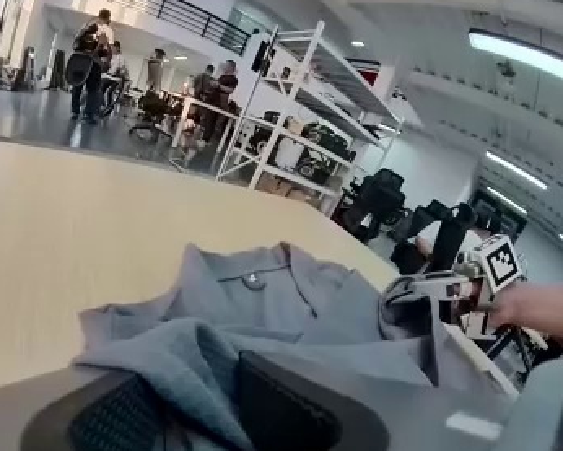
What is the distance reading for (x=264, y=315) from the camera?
0.820 ft

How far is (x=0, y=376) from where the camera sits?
63mm

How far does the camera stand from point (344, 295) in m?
0.358

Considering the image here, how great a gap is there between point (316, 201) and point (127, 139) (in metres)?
2.472

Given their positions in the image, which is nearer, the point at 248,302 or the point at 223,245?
the point at 248,302

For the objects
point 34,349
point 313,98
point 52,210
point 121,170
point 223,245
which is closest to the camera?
point 34,349

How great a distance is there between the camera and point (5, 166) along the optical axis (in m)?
0.214

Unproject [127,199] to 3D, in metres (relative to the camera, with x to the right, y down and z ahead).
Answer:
(-0.229, -0.042, 0.320)

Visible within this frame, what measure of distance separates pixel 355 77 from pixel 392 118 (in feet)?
3.539

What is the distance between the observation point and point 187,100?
2944mm

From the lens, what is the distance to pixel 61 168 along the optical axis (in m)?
0.295

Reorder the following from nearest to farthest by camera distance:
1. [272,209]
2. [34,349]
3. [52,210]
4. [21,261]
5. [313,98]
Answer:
1. [34,349]
2. [21,261]
3. [52,210]
4. [272,209]
5. [313,98]

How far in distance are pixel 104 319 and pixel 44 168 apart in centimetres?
33.1

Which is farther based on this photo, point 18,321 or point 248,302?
point 248,302

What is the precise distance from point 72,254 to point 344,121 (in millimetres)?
2935

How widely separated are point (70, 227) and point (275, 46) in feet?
9.162

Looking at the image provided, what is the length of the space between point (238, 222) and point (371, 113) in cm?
370.8

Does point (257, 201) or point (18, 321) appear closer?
point (18, 321)

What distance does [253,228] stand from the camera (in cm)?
45.5

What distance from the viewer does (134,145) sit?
96.07 inches

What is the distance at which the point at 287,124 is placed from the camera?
2216 millimetres

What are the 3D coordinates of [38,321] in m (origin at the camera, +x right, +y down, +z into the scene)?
(-0.159, 0.068, 0.105)

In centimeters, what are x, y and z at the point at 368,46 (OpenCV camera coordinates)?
(135.4, -243.5, 313.1)
